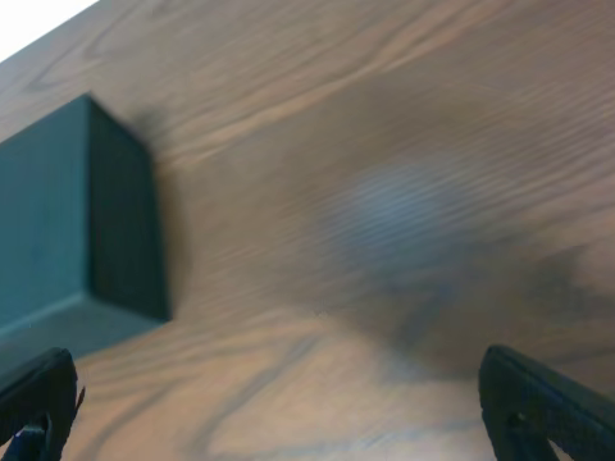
Q1. Not the pixel distance, the real one: how far is point (328, 407) from point (99, 269)? A rough figure will do. Write numbers in words.
A1. sixteen centimetres

Q2. Estimate the distance between the camera and point (286, 418). A rough figure will do. Write numbers in words.
A2. twenty-five centimetres

Q3. Let me check the distance from point (486, 315) to point (83, 197). A rough figure will do. Write numbers in words.
A3. twenty-six centimetres

Q4. I'd like the distance from the camera to point (83, 197). A rough figure will do. Write numbers in words.
A4. twenty-six centimetres

Q5. So how far away from us is point (99, 269) in this picture? A rough figure will do. Write numbers in words.
A5. twenty-five centimetres

Q6. the depth at point (486, 315)? A rough figure will do. Write numbers in words.
A6. twenty-four centimetres

